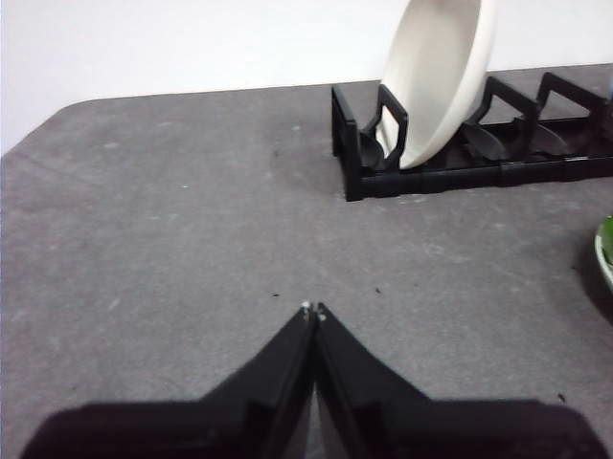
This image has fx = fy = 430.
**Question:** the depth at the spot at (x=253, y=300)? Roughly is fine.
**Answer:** Roughly 31 centimeters

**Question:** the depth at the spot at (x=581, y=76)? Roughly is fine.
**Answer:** Roughly 71 centimeters

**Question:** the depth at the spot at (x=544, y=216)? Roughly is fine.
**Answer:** Roughly 38 centimeters

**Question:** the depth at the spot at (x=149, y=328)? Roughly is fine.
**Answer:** Roughly 29 centimeters

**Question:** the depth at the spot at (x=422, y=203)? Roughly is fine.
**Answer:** Roughly 41 centimeters

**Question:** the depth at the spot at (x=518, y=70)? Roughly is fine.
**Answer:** Roughly 76 centimeters

